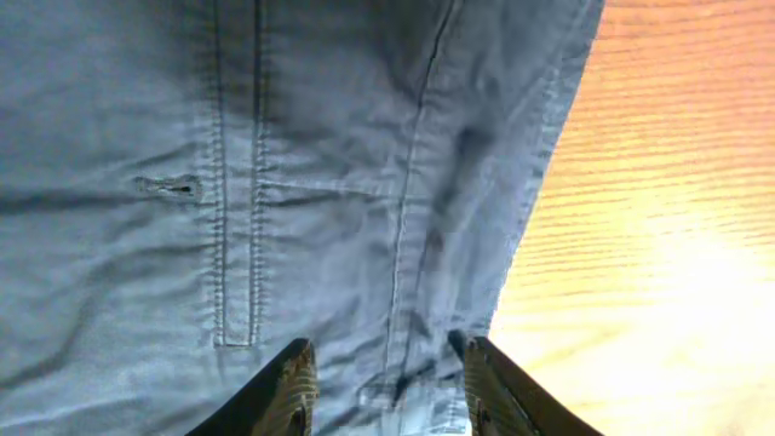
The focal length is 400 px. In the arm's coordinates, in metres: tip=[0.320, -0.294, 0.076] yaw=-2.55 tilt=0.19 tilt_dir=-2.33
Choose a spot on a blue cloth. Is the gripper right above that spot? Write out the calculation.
Blue cloth: pixel (275, 155)
Where the gripper would land: (352, 218)
Offset right in the image ≈ -0.030 m
Offset up in the image ≈ 0.030 m
Image right, in the arm's axes = (cos(yaw), sin(yaw)) = (cos(-2.55), sin(-2.55)) = (-0.830, -0.558)
Image up, in the arm's axes = (-sin(yaw), cos(yaw)) = (0.558, -0.830)
Move = offset right × image right + offset up × image up = -0.030 × (-0.830, -0.558) + 0.030 × (0.558, -0.830) = (0.042, -0.008) m
New position = tip + move = (0.320, -0.294) + (0.042, -0.008) = (0.362, -0.302) m
Distance to move = √(0.042² + (-0.008)²) = 0.043 m
Lined up (within 0.02 m)? 0.043 ≥ 0.02, so no
